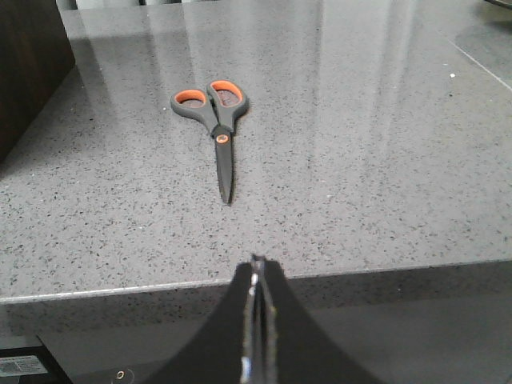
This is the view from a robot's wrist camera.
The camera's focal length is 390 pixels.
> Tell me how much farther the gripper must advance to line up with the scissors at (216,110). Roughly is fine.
About 31 centimetres.
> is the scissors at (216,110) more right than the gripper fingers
No
